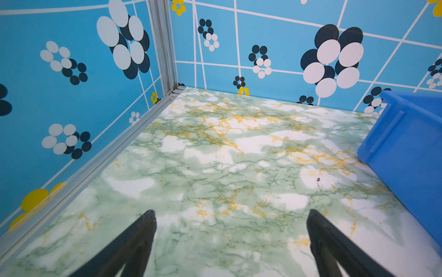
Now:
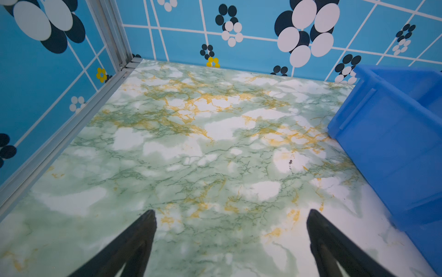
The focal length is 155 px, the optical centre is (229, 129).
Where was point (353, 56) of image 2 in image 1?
[382, 88]
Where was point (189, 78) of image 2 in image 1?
[223, 102]
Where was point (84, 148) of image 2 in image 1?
[140, 147]
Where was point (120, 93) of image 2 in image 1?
[168, 110]
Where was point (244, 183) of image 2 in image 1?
[272, 192]
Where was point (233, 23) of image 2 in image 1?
[264, 60]
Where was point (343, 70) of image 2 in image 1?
[372, 101]
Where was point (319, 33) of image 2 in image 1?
[344, 67]
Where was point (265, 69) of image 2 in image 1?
[291, 98]
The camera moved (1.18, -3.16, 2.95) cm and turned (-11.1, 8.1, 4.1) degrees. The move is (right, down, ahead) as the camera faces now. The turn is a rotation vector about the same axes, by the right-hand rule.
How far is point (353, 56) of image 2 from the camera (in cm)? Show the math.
Same point in image 1: (382, 88)
Lens distortion: small, but non-square pixels can throw off triangulation
Depth by eye ~ 42.4 cm
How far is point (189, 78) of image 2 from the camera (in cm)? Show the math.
Same point in image 1: (223, 102)
Lens distortion: small
Corrected for the turn = (223, 102) rotated by (11.1, -8.1, -4.1) degrees = (197, 70)
Parallax in x = 197 - 189 = 8 px, too small to triangulate
Depth by eye ~ 34.8 cm
